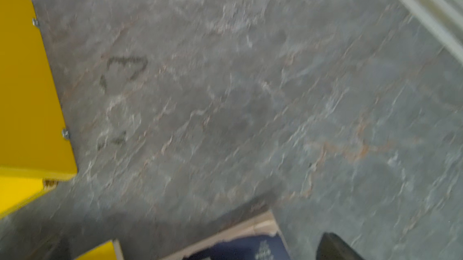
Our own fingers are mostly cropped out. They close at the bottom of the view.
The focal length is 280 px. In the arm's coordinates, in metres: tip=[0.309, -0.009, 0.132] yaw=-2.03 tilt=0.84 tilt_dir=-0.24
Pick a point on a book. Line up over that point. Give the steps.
Book: pixel (250, 243)
Spot straight below the gripper: (229, 221)
Gap right in the picture ≈ 0.016 m
Gap up in the picture ≈ -0.011 m
Picture right, in the arm's axes = (cos(yaw), sin(yaw)) = (cos(-2.03), sin(-2.03)) = (-0.443, -0.896)
Picture up, in the arm's axes = (-sin(yaw), cos(yaw)) = (0.896, -0.443)
Move = gap right × picture right + gap up × picture up = 0.016 × (-0.443, -0.896) + (-0.011) × (0.896, -0.443) = (-0.017, -0.009) m
New position = tip + move = (0.309, -0.009) + (-0.017, -0.009) = (0.292, -0.018) m
Distance to move = √((-0.017)² + (-0.009)²) = 0.019 m
Lined up before the move (within 0.02 m)? 0.019 < 0.02, so yes
